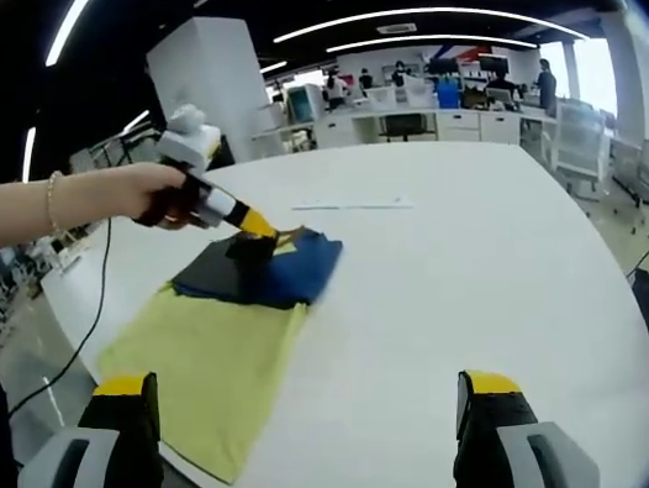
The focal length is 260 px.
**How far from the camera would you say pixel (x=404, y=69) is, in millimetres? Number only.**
4978

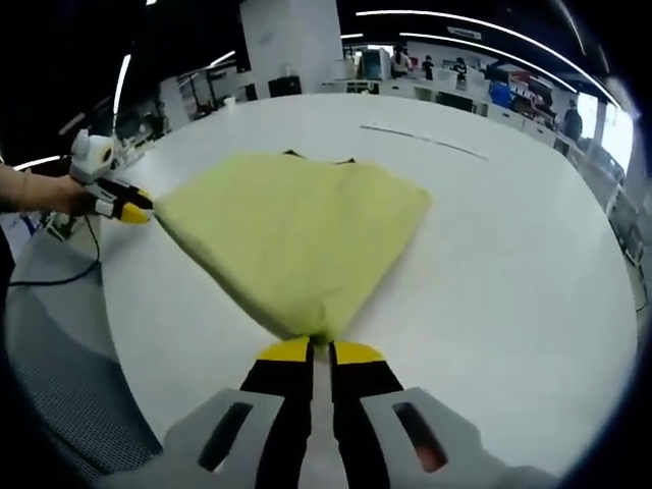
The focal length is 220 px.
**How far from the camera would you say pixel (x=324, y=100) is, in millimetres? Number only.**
775

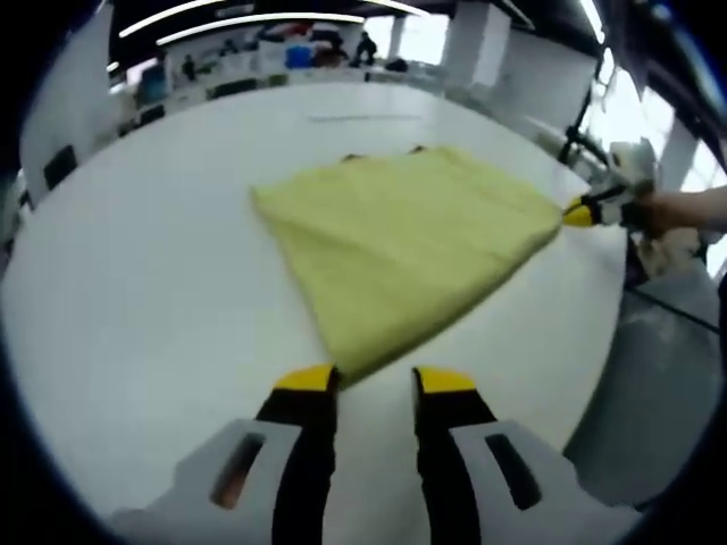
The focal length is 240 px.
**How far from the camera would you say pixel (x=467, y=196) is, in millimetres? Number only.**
261

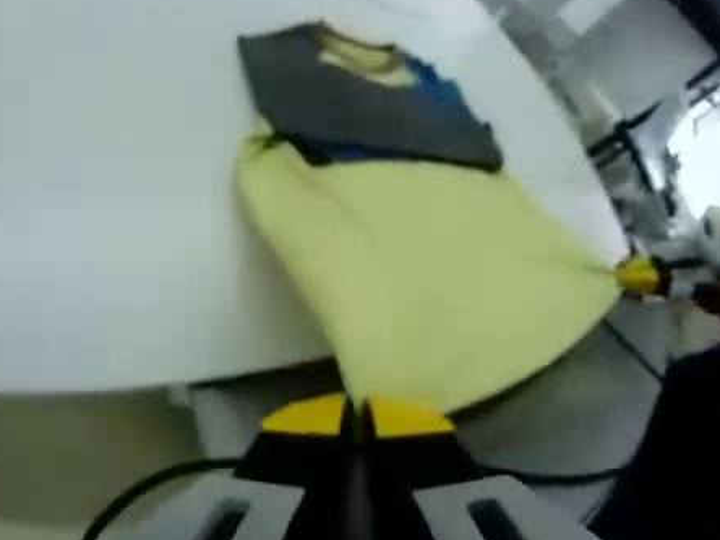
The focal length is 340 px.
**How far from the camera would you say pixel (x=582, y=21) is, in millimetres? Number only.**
2609

